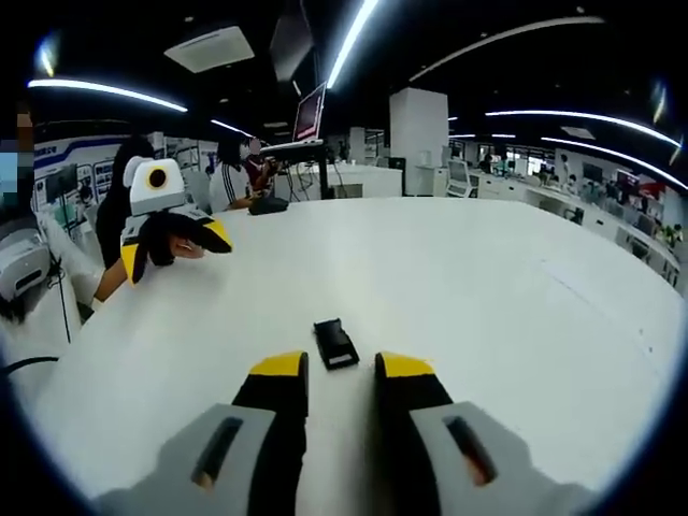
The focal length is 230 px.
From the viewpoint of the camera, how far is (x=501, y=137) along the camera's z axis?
389.7cm

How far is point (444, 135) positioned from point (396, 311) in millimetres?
5211

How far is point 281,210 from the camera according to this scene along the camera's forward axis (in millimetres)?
514

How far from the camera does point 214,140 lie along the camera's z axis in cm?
484.9

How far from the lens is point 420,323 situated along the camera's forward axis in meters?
0.16

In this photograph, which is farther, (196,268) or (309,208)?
(309,208)

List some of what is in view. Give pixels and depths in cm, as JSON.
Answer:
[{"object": "table", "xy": [484, 280], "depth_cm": 20.8}]

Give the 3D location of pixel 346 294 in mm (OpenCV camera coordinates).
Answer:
(3, 33, 200)

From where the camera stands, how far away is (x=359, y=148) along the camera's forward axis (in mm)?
5162

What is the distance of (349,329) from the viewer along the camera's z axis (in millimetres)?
158

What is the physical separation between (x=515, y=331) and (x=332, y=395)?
146mm

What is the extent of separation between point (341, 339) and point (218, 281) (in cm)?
16.9

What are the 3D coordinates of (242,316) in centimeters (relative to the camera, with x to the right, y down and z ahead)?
(-8.4, 5.0, 17.2)

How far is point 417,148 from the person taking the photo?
13.821ft

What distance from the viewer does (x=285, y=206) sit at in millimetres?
517

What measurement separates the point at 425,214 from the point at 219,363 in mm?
461

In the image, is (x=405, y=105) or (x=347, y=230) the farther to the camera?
(x=405, y=105)

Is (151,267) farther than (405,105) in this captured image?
No
